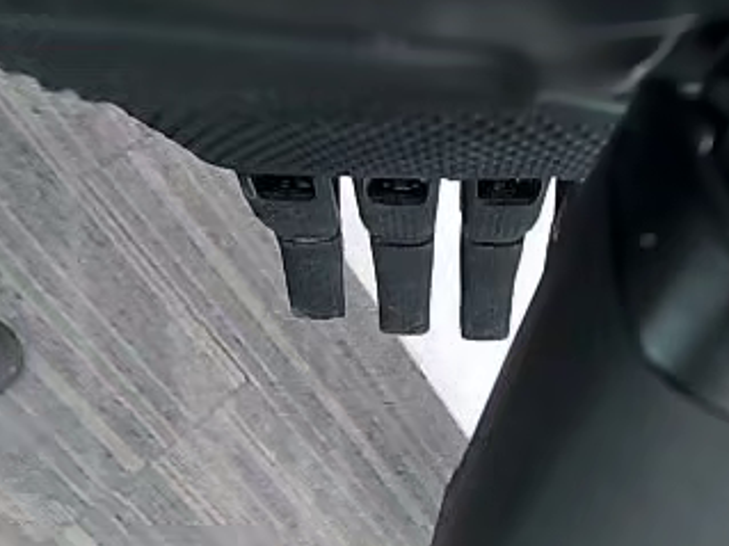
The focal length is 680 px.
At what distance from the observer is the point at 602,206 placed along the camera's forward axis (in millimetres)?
46

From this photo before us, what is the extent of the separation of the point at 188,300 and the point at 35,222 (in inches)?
5.19

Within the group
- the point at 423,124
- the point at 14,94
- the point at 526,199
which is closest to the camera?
the point at 423,124

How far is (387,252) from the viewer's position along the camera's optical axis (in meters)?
0.159

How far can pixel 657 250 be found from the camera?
41 millimetres

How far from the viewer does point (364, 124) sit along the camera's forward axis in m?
0.080

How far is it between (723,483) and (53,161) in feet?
2.143

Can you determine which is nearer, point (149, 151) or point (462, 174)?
point (462, 174)

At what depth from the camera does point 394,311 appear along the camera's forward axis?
0.626ft

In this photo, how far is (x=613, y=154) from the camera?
4.9 cm

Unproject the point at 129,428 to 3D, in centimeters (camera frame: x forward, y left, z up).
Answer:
(61.4, 20.5, -13.8)

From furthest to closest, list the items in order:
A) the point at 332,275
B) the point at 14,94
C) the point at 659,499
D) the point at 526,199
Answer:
the point at 14,94, the point at 332,275, the point at 526,199, the point at 659,499

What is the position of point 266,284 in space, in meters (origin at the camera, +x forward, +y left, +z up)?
(0.681, 0.093, -0.013)

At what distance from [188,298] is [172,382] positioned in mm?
78

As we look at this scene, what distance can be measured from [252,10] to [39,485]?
622 mm

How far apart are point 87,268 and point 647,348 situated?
63.4 centimetres

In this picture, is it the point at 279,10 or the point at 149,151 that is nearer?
the point at 279,10

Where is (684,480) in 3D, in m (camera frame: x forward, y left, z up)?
(0.042, -0.021, -0.014)

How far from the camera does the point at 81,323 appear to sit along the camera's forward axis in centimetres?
61.4

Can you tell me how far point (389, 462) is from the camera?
71.0cm

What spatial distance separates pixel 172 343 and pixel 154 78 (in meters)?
0.598

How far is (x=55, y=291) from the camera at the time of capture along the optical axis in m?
0.611

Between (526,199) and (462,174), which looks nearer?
(462,174)
